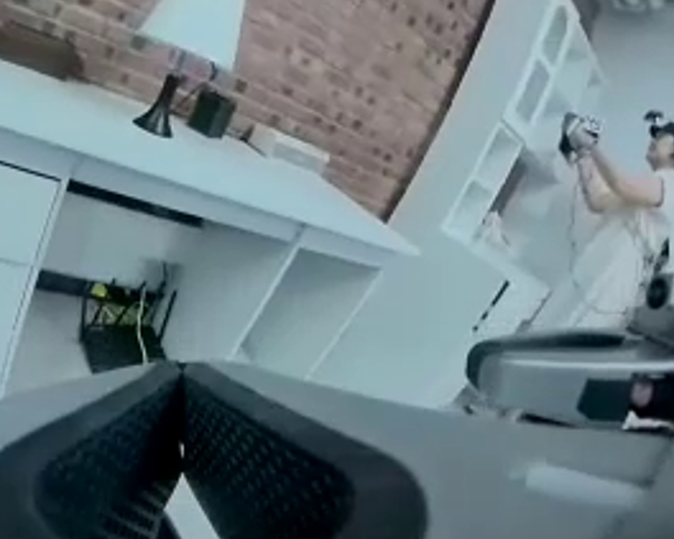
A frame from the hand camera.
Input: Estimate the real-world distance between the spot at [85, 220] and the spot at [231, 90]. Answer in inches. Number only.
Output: 24.7
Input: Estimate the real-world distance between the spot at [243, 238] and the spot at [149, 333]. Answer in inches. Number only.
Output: 20.0
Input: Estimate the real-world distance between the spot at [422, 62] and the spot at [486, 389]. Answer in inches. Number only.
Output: 64.0
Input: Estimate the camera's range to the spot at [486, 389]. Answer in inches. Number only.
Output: 8.0
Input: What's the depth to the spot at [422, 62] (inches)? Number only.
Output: 60.1
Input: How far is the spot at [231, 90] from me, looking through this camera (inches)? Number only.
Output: 43.8
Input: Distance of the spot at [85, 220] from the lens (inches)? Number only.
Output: 36.9
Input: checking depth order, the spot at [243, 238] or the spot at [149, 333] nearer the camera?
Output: spot at [243, 238]
